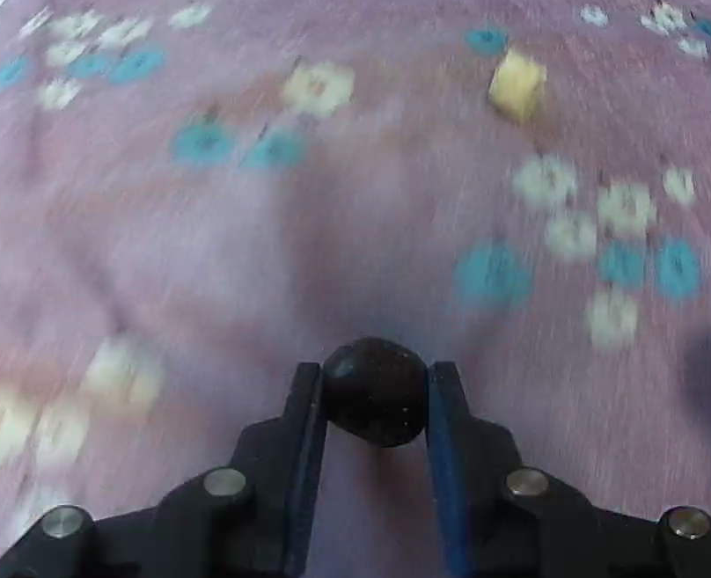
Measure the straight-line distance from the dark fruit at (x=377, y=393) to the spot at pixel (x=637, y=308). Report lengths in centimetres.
11.0 cm
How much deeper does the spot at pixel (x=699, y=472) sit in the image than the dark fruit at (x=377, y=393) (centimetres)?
2.7 cm
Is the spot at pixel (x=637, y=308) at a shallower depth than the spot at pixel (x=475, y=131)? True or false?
True
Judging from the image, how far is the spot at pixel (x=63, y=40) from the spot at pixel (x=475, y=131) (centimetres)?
20.5 cm
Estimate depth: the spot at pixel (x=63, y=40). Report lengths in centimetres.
22.2 cm
